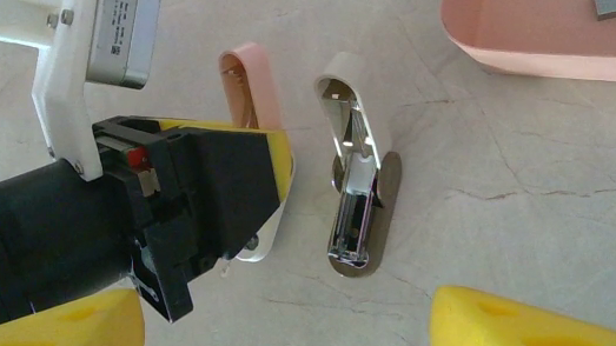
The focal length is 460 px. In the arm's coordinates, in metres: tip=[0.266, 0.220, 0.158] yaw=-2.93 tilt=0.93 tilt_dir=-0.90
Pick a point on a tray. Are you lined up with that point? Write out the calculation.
Tray: at (529, 24)
Going straight down, the gripper lands at: (446, 305)
Offset right in the picture ≈ 0.057 m
Offset up in the picture ≈ 0.126 m
Picture right, in the arm's axes = (cos(yaw), sin(yaw)) = (cos(-2.93), sin(-2.93)) = (-0.978, -0.210)
Picture up, in the arm's axes = (-sin(yaw), cos(yaw)) = (0.210, -0.978)
Move = offset right × picture right + offset up × picture up = 0.057 × (-0.978, -0.210) + 0.126 × (0.210, -0.978) = (-0.029, -0.135) m
Goal = tip + move = (0.266, 0.220) + (-0.029, -0.135) = (0.237, 0.085) m
Length of the move = √((-0.029)² + (-0.135)²) = 0.138 m
Lined up (within 0.02 m)? 0.138 ≥ 0.02, so no
